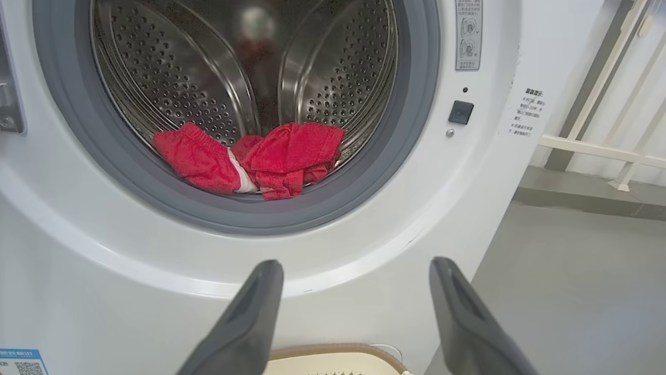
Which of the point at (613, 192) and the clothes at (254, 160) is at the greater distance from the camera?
point at (613, 192)
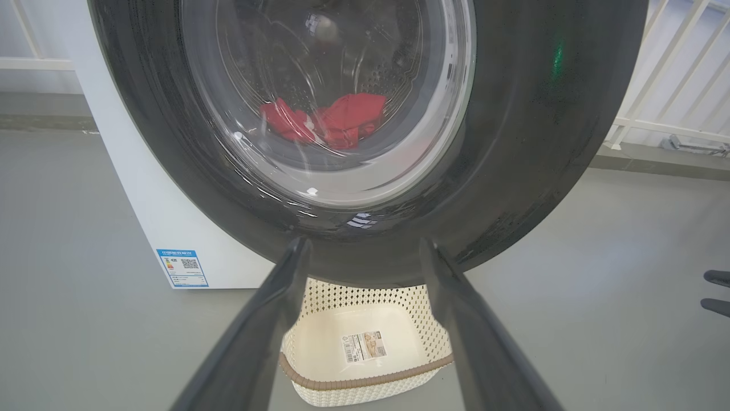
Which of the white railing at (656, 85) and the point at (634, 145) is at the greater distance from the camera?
point at (634, 145)
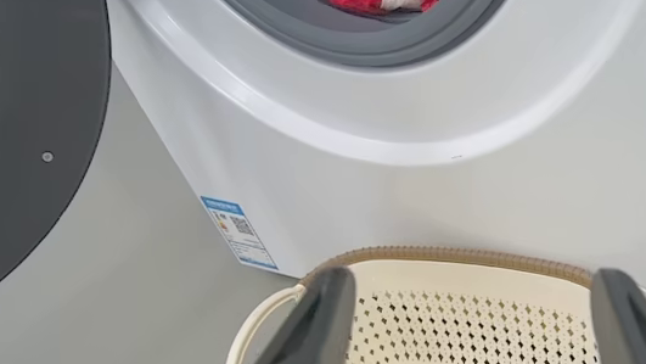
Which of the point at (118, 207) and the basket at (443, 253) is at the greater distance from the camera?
point at (118, 207)
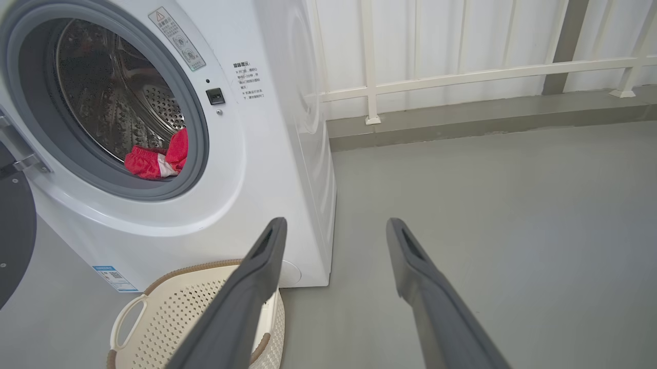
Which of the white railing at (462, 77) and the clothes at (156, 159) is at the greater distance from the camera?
white railing
